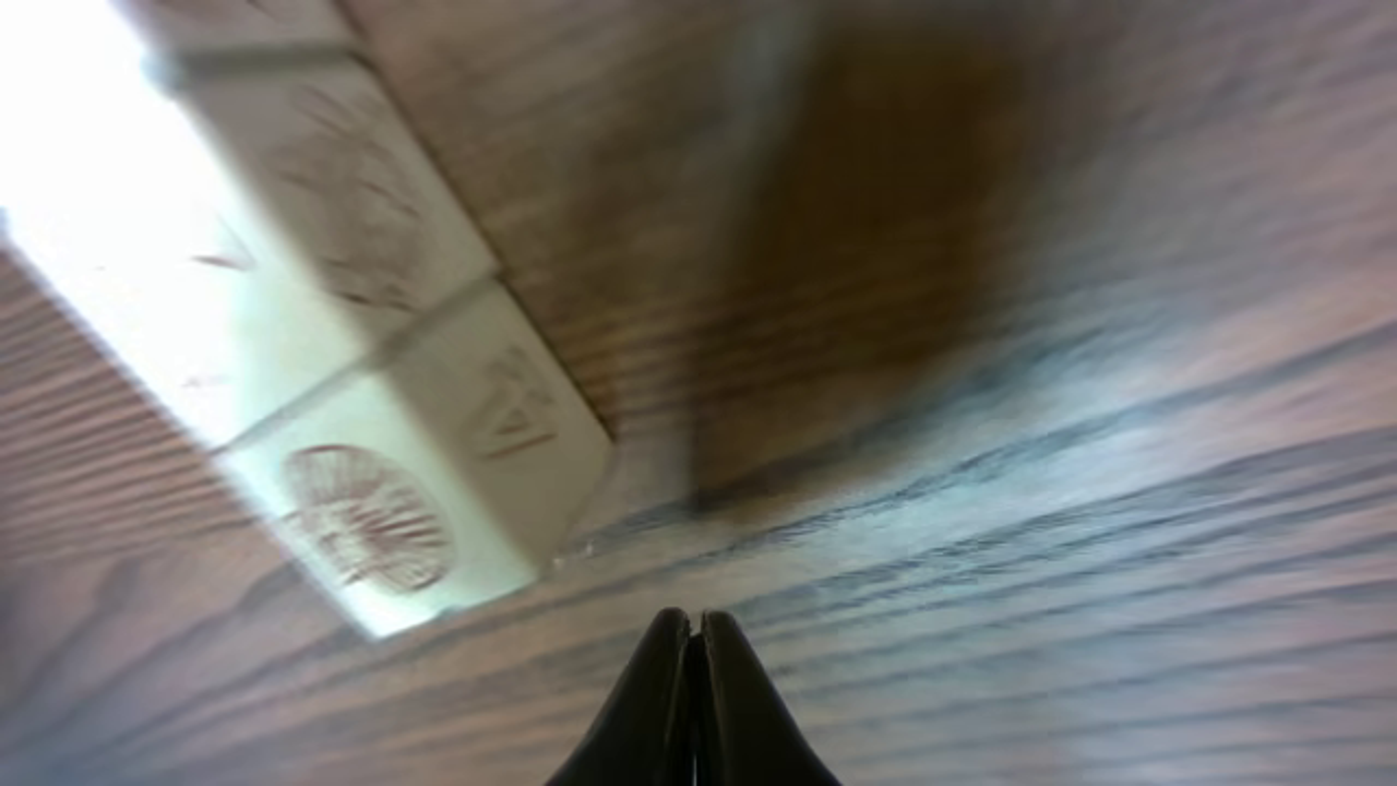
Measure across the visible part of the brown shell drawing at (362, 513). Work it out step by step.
Real size ≈ 2.0 cm
Edge pixels: (306, 450), (426, 586)
Size in pixels = √((426 - 306)² + (586 - 450)²) = 181 px
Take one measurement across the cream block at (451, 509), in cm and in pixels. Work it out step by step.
Real size ≈ 2.9 cm
Edge pixels: (362, 372), (506, 593)
Size in pixels = √((506 - 362)² + (593 - 372)²) = 264 px
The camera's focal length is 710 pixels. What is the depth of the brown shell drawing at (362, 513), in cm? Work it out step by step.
Distance from the camera = focal length · real size / size in pixels = 710 · 2.0 / 181 = 7.8 cm
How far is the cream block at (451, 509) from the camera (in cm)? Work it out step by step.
Distance from the camera = focal length · real size / size in pixels = 710 · 2.9 / 264 = 7.8 cm
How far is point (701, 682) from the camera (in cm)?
7.7
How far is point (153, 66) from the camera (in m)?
0.061
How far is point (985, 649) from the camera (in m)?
0.108
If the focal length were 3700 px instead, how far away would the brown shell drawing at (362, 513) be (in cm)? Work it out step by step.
Distance from the camera = focal length · real size / size in pixels = 3700 · 2.0 / 181 = 40.9 cm
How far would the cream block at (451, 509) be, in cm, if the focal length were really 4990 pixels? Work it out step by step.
Distance from the camera = focal length · real size / size in pixels = 4990 · 2.9 / 264 = 54.8 cm
